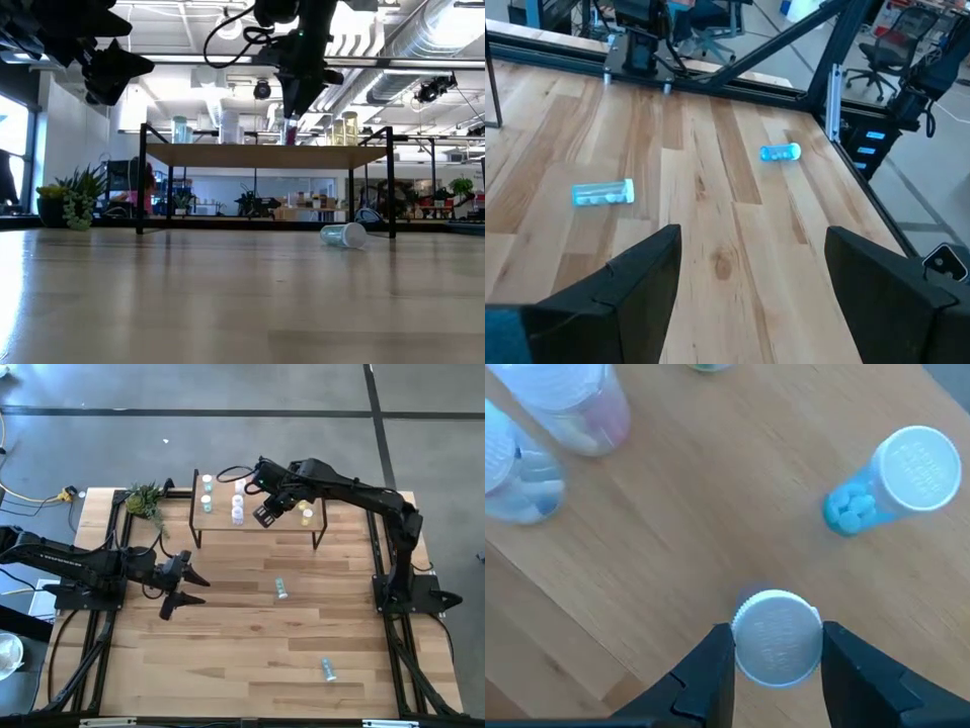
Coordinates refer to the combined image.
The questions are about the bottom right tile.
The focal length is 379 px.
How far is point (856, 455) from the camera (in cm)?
17.7
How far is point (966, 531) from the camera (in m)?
0.181
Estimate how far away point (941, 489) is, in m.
0.110
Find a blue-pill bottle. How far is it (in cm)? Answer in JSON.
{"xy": [901, 481], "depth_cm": 10.9}
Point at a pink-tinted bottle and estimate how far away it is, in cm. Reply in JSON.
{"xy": [567, 406], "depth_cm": 11.6}
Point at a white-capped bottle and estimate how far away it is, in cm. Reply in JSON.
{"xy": [775, 638], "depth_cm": 10.2}
